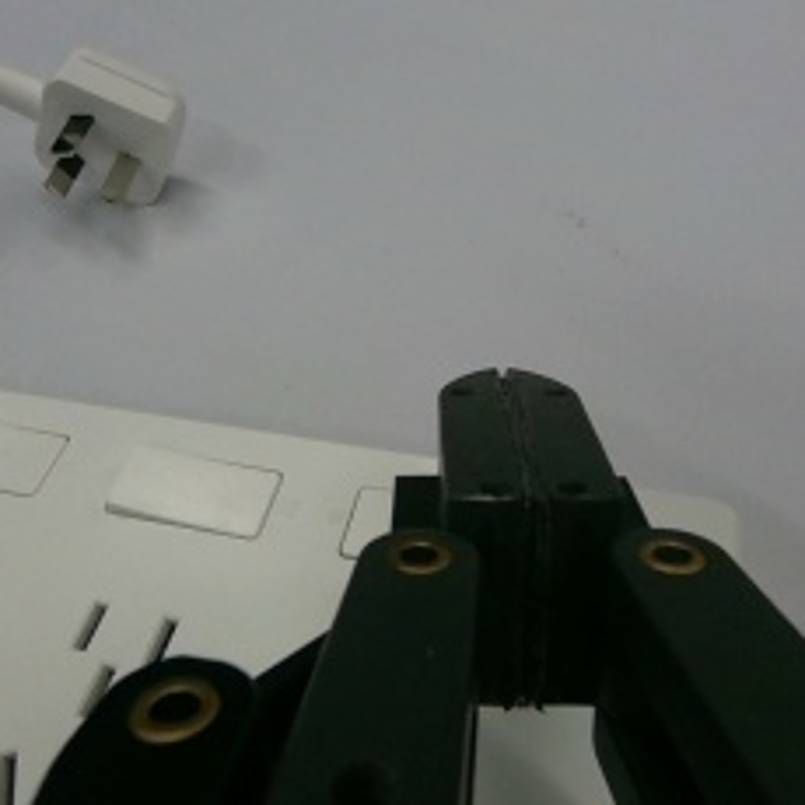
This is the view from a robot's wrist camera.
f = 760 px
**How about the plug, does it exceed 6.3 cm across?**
No

